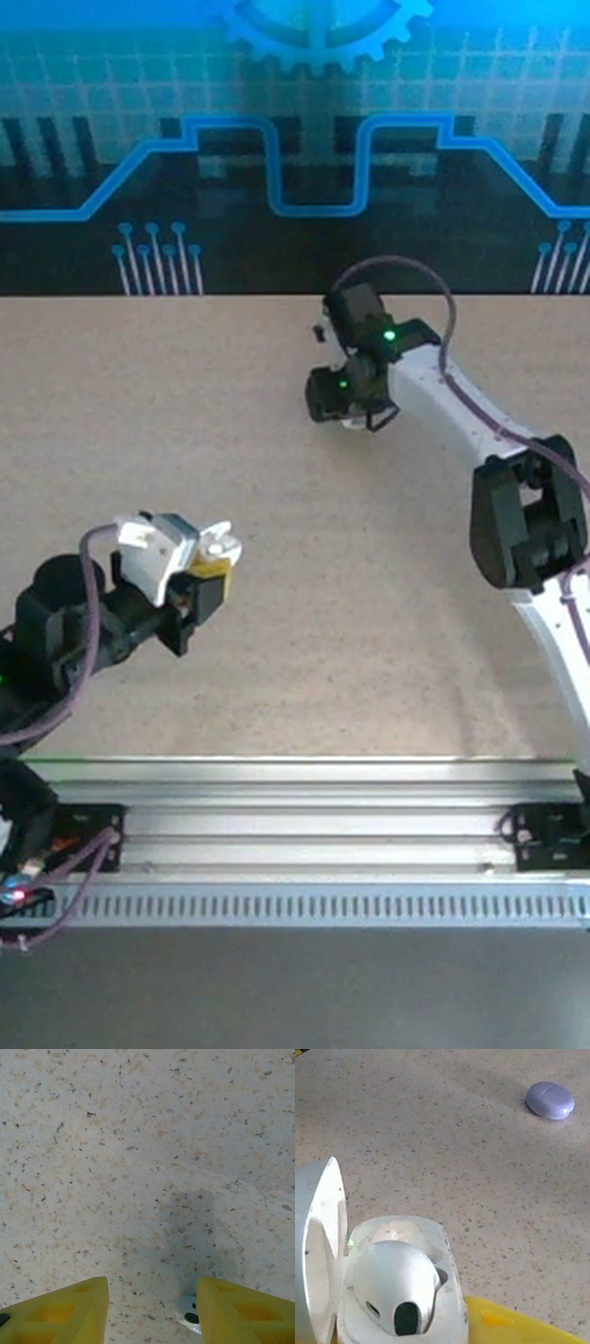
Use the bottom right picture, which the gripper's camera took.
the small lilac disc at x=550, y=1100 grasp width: 5 cm.
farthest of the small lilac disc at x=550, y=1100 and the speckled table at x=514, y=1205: The small lilac disc.
